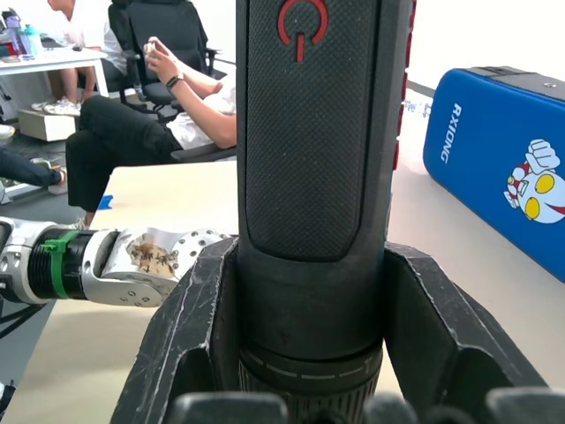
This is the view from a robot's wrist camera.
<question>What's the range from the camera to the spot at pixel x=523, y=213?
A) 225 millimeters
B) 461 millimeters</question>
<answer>B</answer>
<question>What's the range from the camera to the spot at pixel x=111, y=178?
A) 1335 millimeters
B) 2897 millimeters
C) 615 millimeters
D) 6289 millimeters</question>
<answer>C</answer>
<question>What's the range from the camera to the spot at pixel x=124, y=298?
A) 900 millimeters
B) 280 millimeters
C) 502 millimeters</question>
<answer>B</answer>
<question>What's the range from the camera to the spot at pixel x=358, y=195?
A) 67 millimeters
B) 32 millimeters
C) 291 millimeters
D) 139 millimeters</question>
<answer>A</answer>
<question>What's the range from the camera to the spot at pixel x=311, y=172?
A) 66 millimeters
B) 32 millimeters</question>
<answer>A</answer>
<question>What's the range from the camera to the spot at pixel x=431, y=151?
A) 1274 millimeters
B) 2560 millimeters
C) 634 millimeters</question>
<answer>C</answer>
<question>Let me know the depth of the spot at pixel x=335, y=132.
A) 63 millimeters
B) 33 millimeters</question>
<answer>A</answer>
